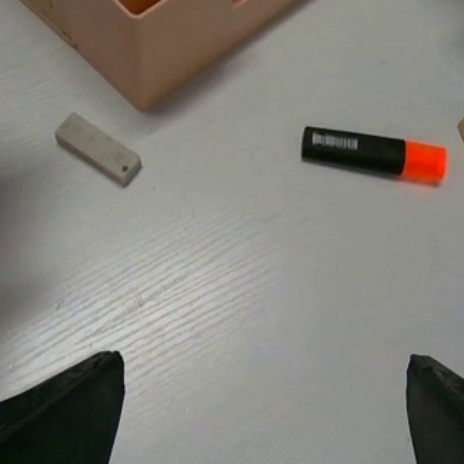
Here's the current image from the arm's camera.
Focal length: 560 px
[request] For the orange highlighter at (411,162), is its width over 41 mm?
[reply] No.
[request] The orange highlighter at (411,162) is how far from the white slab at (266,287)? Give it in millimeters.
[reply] roughly 141 mm
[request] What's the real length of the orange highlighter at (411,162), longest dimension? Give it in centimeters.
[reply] I make the orange highlighter at (411,162) about 10.4 cm.
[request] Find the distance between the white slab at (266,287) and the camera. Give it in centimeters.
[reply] The white slab at (266,287) sits about 36.9 cm away.
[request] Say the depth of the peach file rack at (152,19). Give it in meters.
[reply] It's roughly 0.313 m from the lens.
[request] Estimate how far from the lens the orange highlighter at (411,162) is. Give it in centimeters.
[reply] 40.0 cm from the camera.
